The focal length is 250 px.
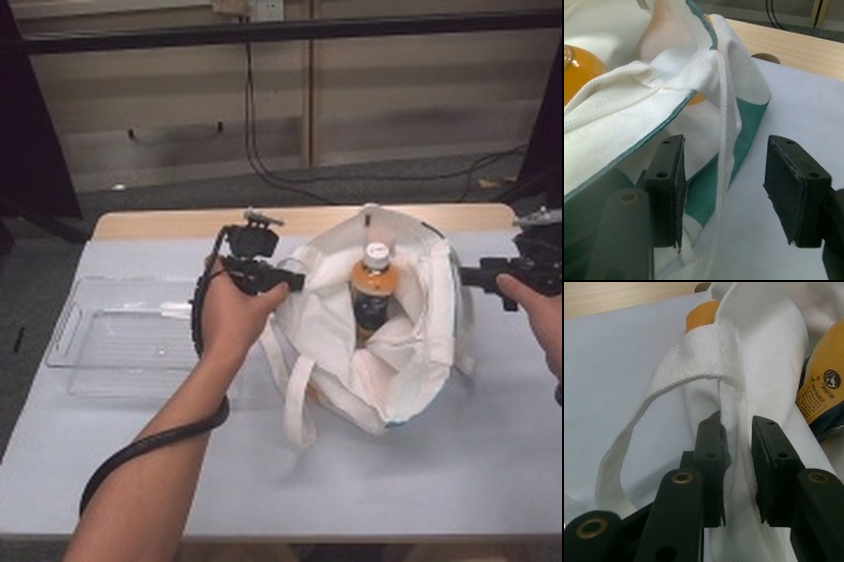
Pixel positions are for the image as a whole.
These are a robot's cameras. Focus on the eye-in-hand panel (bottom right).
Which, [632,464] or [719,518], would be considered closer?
[719,518]

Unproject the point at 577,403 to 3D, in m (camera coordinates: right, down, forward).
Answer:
(-0.110, -0.016, 0.223)

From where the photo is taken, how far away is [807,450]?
15.9 centimetres

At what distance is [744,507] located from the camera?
0.089 metres

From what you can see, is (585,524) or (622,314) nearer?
(585,524)

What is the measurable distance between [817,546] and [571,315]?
32.2 centimetres

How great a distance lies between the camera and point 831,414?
0.154m

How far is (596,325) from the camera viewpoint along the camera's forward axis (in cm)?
26.3

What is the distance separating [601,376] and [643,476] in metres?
0.103

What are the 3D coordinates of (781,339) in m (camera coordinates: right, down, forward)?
(0.049, -0.052, 0.156)

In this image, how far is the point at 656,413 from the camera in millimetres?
235

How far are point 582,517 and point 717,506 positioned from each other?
0.038 meters

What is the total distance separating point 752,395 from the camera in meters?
0.139

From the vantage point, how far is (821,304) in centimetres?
18.7

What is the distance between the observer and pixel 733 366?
93 mm

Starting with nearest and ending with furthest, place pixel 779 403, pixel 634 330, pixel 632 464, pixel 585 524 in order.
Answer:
pixel 585 524
pixel 779 403
pixel 632 464
pixel 634 330

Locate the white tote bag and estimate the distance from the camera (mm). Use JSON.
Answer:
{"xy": [756, 358], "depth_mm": 146}

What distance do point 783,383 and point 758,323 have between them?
0.039m
